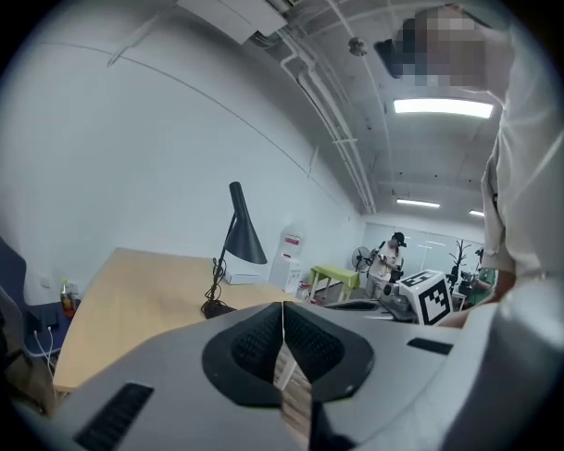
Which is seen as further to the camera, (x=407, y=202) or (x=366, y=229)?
(x=366, y=229)

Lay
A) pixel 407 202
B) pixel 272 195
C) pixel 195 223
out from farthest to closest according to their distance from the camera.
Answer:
pixel 407 202
pixel 272 195
pixel 195 223

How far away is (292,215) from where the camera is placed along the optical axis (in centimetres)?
197.5

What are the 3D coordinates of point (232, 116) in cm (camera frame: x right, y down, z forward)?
(-47.4, -107.8, 112.5)

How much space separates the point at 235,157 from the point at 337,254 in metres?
3.387

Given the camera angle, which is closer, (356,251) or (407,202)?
(407,202)

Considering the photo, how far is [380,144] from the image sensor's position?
8.769 feet

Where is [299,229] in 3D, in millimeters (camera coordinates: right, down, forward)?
(221, 46, 1735)

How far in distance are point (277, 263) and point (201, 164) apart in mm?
1396

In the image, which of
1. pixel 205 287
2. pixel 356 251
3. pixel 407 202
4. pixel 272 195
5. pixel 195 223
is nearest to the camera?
pixel 205 287

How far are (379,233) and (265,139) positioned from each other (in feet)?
15.088

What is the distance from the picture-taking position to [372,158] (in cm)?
309.3

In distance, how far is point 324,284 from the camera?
3.169 meters

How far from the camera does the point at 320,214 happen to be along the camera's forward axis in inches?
101.39

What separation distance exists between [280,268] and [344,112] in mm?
2549

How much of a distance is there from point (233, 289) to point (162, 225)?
2.467 feet

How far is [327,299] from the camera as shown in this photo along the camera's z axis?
108.83 inches

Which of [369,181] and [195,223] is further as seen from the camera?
[369,181]

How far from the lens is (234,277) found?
78.3 centimetres

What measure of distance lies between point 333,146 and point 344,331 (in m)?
3.400

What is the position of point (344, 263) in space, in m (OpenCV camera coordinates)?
(2.012, 1.222, 4.206)

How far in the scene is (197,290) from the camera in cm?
58.9

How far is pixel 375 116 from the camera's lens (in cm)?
202.9
